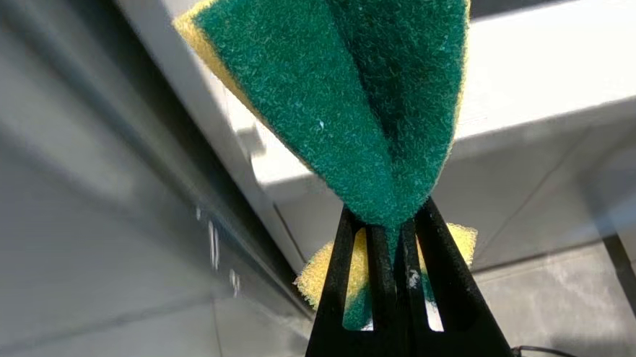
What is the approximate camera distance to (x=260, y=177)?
1.180 ft

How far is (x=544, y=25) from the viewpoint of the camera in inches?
15.15

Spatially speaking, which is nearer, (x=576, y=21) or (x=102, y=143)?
(x=102, y=143)

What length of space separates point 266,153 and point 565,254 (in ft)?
3.078

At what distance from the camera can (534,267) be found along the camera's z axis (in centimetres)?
103.8

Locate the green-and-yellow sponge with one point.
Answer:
[349, 78]

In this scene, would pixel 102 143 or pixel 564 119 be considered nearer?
pixel 102 143

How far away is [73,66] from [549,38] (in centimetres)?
34.9

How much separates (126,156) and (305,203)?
19.5 cm

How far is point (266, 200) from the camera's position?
1.278 ft

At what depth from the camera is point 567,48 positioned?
1.226ft

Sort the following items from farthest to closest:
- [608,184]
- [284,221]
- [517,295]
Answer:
[517,295] → [608,184] → [284,221]

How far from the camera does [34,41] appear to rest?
0.588 ft

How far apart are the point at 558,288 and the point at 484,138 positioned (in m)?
0.823

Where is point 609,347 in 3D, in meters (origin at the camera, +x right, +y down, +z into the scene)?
(0.634, 0.368, 0.951)

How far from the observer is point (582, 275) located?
3.345 feet

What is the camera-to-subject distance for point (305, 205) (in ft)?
1.377

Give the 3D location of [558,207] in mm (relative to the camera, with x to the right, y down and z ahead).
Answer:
(358, 43, 671)
